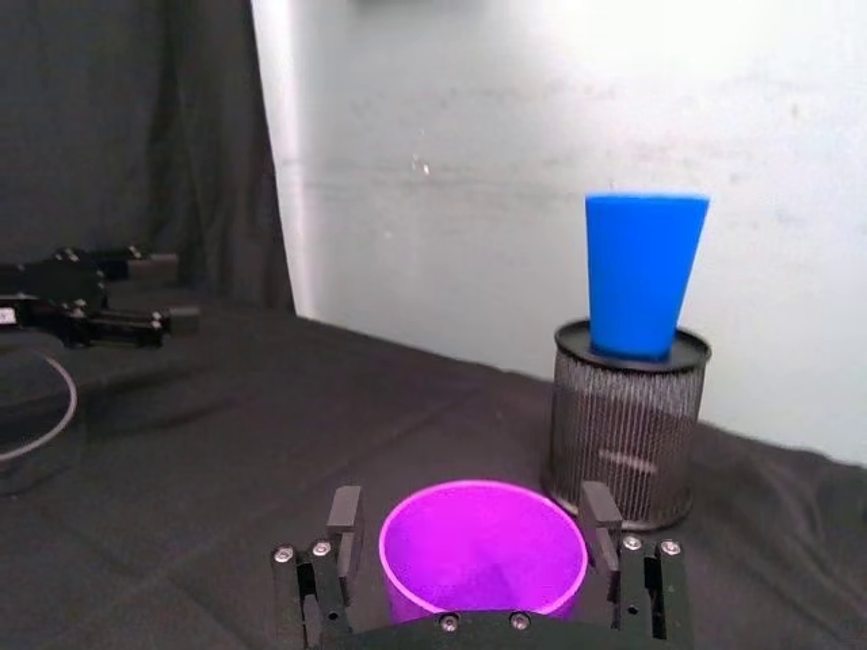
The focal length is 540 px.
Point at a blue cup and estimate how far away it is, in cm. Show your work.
Pixel: (642, 236)
Opposite edges: (589, 275), (688, 278)
Apparent size = sqrt((688 - 589)^2 + (278 - 275)^2) = 99 px
True size: about 4.9 cm
Distance from the camera = focal length * true size / apparent size = 540 * 4.9 / 99 = 26.7 cm
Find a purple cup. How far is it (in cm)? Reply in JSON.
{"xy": [465, 545], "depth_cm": 17.1}
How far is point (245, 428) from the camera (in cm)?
40.1
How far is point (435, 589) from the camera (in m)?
0.170
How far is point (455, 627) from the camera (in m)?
0.103
